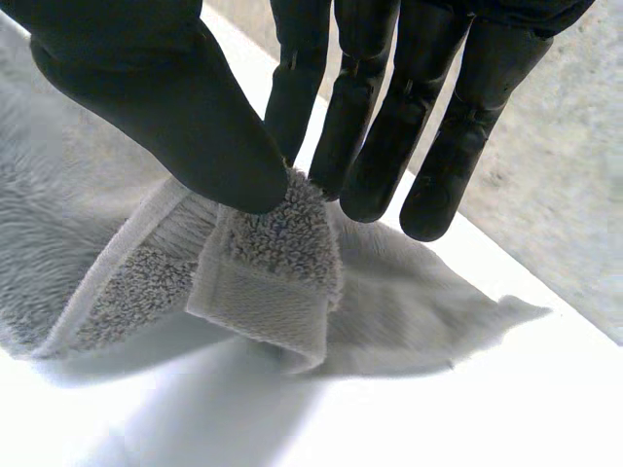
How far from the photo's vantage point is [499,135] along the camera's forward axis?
535 millimetres

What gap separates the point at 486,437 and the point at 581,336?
0.795 ft

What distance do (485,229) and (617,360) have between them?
0.750 ft

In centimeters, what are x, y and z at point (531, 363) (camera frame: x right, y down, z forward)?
(24.6, 14.6, 41.8)

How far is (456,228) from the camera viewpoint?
1.796 feet

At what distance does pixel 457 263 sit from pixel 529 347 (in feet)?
0.402

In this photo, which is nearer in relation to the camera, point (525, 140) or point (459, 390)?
point (459, 390)

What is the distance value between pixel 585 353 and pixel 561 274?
0.113 metres

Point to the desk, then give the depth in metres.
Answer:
(438,408), 0.344 metres

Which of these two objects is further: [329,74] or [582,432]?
[329,74]

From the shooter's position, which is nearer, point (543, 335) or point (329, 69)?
point (543, 335)

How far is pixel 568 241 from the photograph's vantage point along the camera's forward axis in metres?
0.519

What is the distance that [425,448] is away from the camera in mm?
318

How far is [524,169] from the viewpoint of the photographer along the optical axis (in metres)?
0.529

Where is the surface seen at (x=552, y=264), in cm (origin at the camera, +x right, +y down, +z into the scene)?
(34.5, 4.8, 53.6)

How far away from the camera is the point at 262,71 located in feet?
2.162

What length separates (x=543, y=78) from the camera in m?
0.490

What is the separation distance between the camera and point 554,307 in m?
0.508

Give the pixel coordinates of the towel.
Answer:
[274,263]
